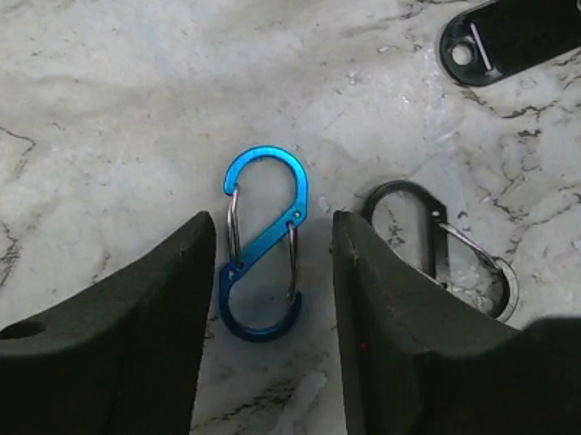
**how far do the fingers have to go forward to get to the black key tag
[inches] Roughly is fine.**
2 in.

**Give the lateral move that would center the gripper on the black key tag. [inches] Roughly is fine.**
3 in to the right.

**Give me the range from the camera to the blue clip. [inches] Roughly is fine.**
6 in.

